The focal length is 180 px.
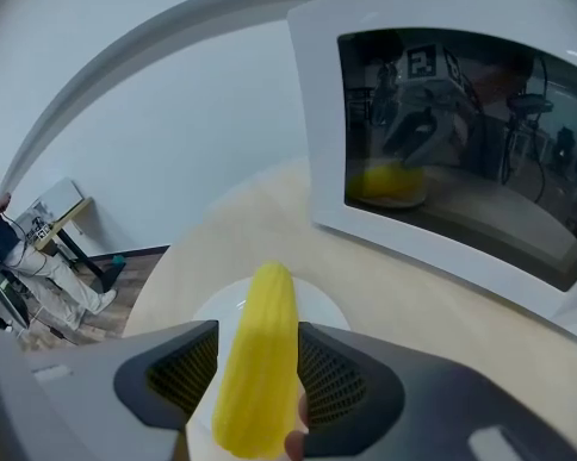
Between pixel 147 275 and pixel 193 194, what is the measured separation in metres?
0.818

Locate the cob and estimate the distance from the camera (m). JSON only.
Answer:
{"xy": [258, 355], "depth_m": 0.104}

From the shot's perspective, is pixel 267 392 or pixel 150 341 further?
pixel 267 392

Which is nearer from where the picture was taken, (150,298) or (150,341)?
(150,341)

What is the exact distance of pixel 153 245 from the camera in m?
1.348

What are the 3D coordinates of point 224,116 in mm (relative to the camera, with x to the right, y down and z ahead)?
(-320, -612, 824)

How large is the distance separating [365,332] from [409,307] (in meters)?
0.055

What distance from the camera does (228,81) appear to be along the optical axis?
0.718m

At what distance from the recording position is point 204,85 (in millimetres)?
707

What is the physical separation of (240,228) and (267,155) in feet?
2.674

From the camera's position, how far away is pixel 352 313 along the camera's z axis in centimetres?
16.7

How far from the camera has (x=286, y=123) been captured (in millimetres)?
883

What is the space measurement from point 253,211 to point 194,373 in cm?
28.5

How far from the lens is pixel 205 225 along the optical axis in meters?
0.311

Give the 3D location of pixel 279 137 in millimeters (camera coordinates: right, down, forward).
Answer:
(-39, -510, 929)

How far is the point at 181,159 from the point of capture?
0.930 m

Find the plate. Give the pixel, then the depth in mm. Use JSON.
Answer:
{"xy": [217, 307], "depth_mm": 172}

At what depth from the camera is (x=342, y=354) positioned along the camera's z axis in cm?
6.1

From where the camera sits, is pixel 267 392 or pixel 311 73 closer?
pixel 267 392
